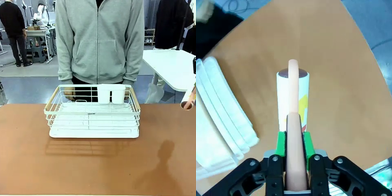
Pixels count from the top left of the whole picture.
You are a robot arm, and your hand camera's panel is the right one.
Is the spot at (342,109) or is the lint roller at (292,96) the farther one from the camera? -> That would be the spot at (342,109).
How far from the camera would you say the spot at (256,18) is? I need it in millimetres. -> I'd say 376 millimetres.
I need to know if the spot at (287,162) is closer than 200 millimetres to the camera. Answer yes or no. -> yes
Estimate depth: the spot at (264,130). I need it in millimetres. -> I'd estimate 462 millimetres.
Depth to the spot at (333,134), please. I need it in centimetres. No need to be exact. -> Depth: 41 centimetres.
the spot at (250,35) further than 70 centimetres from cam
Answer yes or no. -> no
